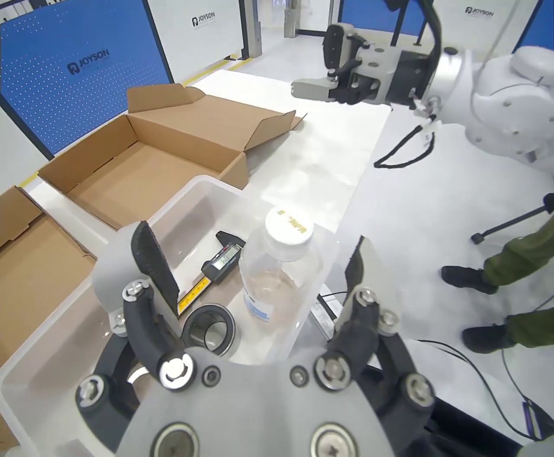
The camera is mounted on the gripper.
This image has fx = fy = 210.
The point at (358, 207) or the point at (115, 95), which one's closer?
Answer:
The point at (358, 207).
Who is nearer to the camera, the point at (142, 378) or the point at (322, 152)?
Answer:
The point at (142, 378).
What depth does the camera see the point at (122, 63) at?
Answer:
1891 millimeters.
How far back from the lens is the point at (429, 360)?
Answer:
549 millimeters.
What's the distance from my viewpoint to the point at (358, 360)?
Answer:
66 millimeters.
